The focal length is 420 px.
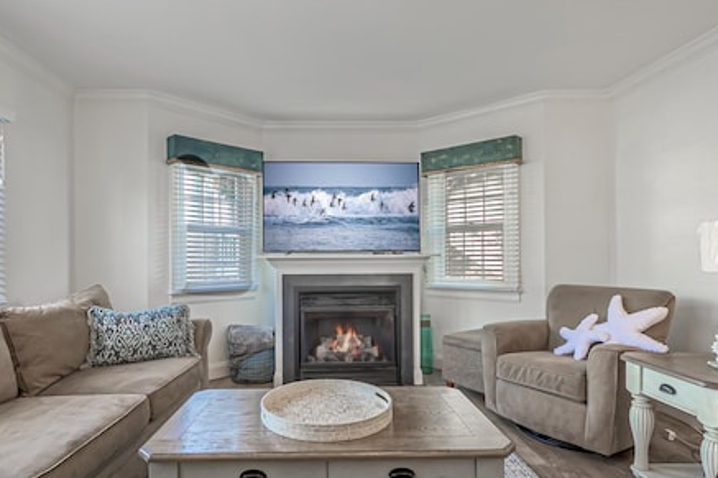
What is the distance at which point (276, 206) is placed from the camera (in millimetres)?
3899

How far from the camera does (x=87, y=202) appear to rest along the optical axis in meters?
3.21

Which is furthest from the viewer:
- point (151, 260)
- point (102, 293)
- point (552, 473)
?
point (151, 260)

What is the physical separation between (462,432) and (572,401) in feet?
4.29

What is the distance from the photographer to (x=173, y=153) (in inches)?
133

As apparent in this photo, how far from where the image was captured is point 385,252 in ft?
12.9

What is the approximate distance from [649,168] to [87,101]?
439 cm

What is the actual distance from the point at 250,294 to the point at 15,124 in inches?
87.5

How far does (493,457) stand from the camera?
1345 millimetres

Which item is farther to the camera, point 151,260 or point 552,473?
point 151,260

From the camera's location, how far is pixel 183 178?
3.52 m

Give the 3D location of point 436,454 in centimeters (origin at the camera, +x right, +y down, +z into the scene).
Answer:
(24, 69, 133)

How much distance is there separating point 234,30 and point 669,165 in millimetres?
3065

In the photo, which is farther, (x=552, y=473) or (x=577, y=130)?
(x=577, y=130)

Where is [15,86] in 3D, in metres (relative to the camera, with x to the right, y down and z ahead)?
(-2.29, -1.02, 2.61)

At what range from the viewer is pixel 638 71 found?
3304 mm

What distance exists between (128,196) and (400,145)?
8.34 ft

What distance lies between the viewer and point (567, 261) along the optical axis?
3630 millimetres

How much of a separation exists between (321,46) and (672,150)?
2.52 m

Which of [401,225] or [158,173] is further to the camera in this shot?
[401,225]

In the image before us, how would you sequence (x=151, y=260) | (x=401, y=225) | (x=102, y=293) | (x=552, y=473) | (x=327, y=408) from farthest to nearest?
(x=401, y=225), (x=151, y=260), (x=102, y=293), (x=552, y=473), (x=327, y=408)

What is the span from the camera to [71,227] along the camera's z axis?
3.16 m

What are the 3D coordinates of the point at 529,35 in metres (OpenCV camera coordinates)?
(1.02, -1.24, 2.68)
